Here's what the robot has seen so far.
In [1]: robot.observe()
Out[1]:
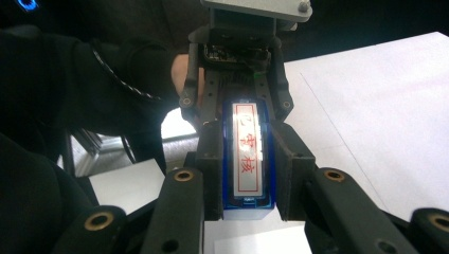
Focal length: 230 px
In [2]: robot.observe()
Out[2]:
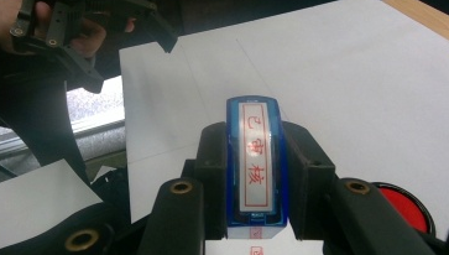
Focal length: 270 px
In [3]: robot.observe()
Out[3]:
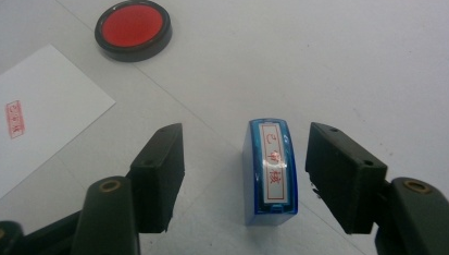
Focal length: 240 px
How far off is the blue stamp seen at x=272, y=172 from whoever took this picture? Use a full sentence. The z-distance from the camera to the blue stamp seen at x=272, y=172 is 0.104m.
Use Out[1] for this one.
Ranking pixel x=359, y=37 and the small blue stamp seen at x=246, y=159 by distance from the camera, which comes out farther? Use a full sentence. As for pixel x=359, y=37 and the small blue stamp seen at x=246, y=159, the farther away is pixel x=359, y=37.
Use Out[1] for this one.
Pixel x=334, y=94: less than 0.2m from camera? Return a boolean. False
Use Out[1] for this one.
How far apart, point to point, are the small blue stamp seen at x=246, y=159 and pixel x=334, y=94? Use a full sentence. The 3D distance between the small blue stamp seen at x=246, y=159 and pixel x=334, y=94 comes to 0.355m.
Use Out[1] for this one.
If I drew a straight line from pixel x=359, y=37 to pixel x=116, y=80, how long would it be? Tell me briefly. Going straight from pixel x=359, y=37 to pixel x=116, y=80 covers 1.110m.
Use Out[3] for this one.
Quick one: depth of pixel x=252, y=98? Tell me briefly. Pixel x=252, y=98 has a depth from the camera of 0.190m.
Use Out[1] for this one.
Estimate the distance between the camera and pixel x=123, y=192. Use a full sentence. By my estimate, pixel x=123, y=192 is 0.336m from the camera.
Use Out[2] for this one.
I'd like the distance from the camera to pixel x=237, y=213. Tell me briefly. From the lens, pixel x=237, y=213 is about 0.086m away.
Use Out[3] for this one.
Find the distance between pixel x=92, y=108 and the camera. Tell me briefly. The range from the camera to pixel x=92, y=108 is 0.191m.
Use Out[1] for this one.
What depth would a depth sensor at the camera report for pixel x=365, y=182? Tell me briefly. Pixel x=365, y=182 appears at a camera distance of 0.266m.
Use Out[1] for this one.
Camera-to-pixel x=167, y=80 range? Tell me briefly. Pixel x=167, y=80 appears at a camera distance of 0.263m.
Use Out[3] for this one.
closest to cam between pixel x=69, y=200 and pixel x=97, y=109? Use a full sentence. Checking pixel x=69, y=200 against pixel x=97, y=109, the one with less depth is pixel x=69, y=200.
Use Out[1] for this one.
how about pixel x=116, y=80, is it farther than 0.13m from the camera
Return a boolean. True
